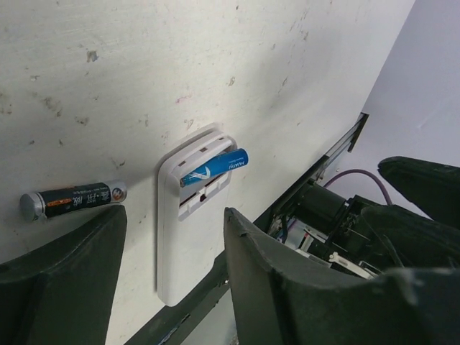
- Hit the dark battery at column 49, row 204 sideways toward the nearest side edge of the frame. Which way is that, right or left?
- Left
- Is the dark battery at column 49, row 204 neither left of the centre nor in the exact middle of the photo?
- No
